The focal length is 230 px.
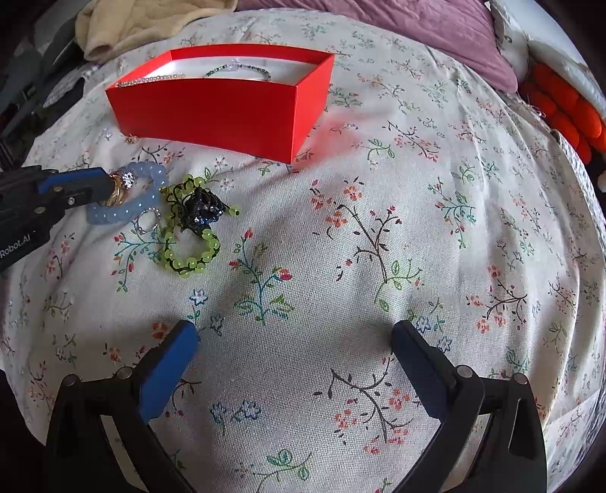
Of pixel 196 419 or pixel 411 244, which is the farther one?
pixel 411 244

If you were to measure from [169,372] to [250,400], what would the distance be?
3.7cm

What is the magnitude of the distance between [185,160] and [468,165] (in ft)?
0.78

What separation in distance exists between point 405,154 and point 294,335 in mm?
151

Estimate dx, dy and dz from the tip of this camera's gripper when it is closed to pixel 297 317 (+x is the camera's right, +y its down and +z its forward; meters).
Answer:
(-0.001, -0.009, -0.025)

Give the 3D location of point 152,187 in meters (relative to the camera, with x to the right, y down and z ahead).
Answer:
(-0.100, -0.047, 0.133)

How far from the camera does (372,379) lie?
0.09 m

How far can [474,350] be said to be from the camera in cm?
9.5

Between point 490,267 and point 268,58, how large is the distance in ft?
0.79

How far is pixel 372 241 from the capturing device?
12.1cm

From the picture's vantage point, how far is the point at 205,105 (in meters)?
0.12

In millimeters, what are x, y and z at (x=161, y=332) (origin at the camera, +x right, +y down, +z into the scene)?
(-68, 38, 98)

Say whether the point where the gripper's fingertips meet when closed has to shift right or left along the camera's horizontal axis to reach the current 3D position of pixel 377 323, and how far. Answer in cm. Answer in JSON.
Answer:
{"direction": "right", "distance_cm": 3.7}

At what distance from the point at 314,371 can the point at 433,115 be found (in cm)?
26.8

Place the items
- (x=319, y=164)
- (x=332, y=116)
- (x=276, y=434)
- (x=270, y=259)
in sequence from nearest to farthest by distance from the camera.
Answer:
(x=276, y=434), (x=270, y=259), (x=319, y=164), (x=332, y=116)

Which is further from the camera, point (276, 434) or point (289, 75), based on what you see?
point (289, 75)

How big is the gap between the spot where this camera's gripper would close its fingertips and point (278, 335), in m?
0.03

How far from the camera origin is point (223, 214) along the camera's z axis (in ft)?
0.42

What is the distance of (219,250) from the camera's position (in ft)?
0.40

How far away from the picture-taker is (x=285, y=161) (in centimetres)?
14.3

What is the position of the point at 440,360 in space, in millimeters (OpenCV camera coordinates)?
(52, 37, 67)

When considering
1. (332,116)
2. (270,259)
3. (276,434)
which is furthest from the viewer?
(332,116)

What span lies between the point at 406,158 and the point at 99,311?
0.23 meters

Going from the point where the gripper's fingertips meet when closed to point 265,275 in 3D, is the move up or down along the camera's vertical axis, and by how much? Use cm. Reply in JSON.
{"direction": "up", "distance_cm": 2.7}

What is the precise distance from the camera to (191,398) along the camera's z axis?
8.4 cm

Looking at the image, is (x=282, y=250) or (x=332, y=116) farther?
(x=332, y=116)

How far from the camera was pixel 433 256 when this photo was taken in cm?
12.0
